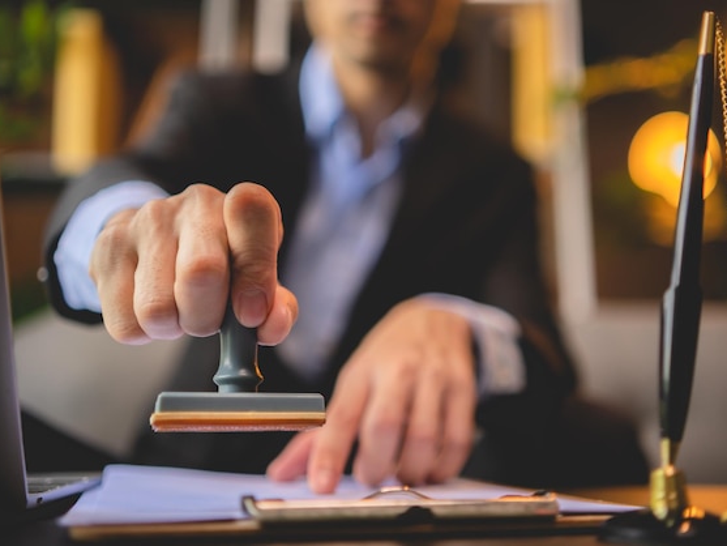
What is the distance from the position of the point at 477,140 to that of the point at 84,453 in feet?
2.34

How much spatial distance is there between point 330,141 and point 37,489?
27.2 inches

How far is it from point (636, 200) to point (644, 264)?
0.20 metres

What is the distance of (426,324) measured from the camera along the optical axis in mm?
516

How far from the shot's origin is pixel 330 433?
0.41 metres

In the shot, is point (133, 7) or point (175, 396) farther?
point (133, 7)

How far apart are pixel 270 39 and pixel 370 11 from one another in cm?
74

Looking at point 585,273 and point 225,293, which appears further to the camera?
point 585,273

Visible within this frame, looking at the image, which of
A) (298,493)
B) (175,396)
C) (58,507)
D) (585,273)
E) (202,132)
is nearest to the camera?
(175,396)

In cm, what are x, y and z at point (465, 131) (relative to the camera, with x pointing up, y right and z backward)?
(20, 14, -108)

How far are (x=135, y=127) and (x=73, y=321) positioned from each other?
4.08 feet

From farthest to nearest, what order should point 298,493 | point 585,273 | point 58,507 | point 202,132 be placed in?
point 585,273 > point 202,132 > point 298,493 > point 58,507

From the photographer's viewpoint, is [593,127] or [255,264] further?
[593,127]

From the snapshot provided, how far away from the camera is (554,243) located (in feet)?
5.04

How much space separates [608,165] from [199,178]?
143 cm

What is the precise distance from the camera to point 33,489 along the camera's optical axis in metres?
0.30

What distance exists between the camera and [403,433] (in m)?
0.43

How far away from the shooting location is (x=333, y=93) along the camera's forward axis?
0.95 m

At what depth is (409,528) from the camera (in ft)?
0.85

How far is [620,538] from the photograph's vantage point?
0.25 meters

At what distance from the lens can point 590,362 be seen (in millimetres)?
1085

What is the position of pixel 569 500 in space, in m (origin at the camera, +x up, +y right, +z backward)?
(-0.09, 0.08, -0.32)

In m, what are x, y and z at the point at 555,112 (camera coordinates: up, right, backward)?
(0.30, 0.36, -1.45)
